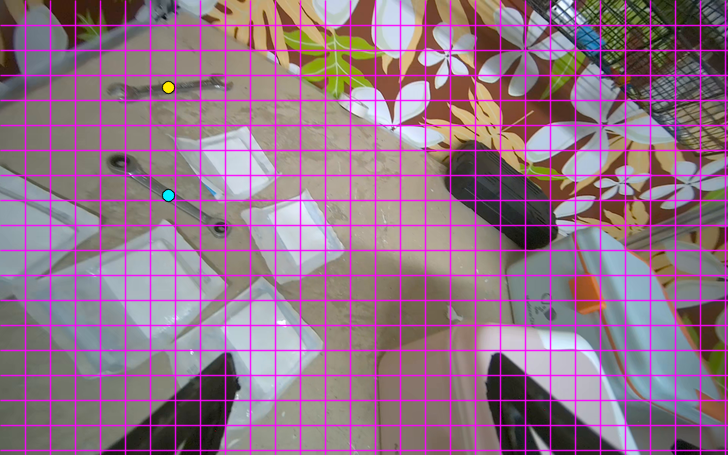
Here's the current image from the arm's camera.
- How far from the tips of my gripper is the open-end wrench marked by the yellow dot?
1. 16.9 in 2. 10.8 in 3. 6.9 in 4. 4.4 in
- 1
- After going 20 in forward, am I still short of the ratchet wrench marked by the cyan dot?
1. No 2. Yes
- 1
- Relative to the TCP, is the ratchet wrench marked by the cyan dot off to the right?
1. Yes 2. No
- 2
